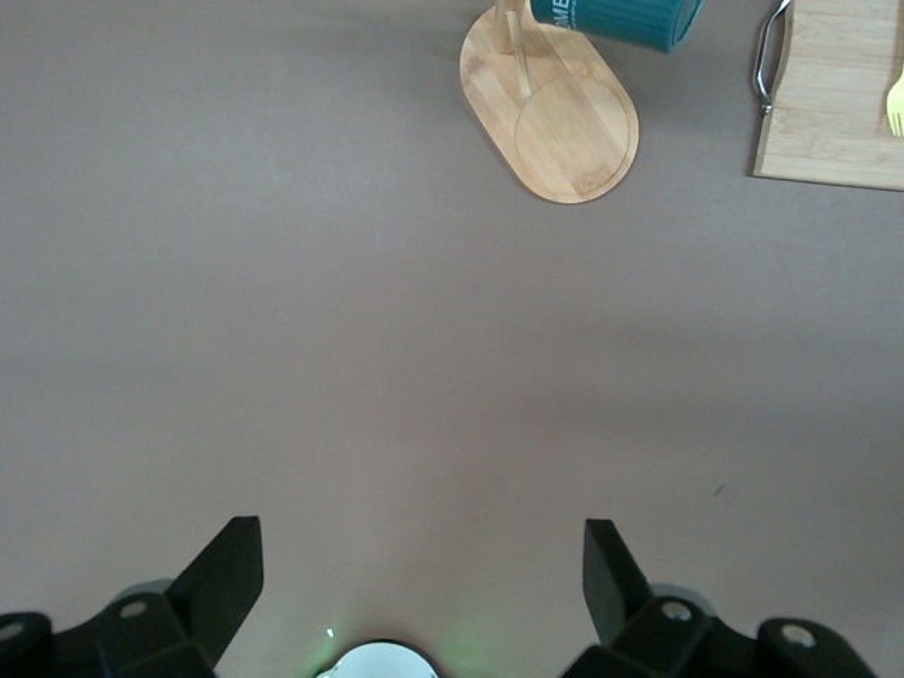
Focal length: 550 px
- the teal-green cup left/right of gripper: right
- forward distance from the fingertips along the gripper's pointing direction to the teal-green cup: 0.191 m
